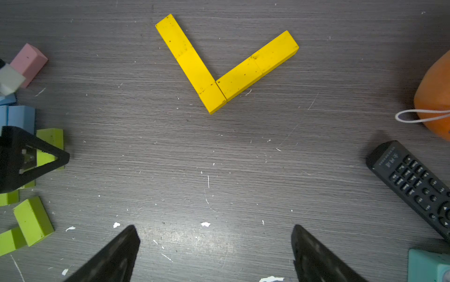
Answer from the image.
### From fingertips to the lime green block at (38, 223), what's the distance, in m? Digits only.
0.308

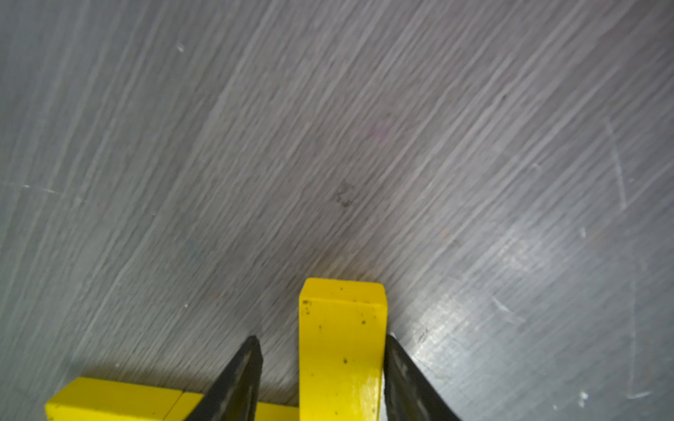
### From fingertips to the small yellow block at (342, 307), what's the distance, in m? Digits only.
0.028

